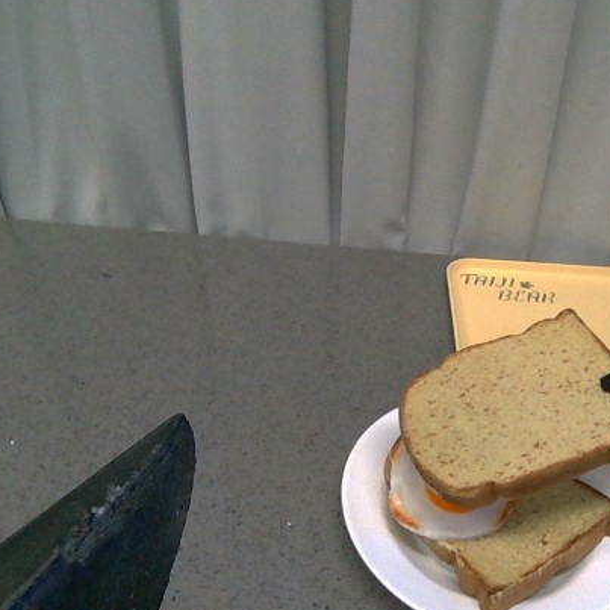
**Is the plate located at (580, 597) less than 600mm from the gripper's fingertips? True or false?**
True.

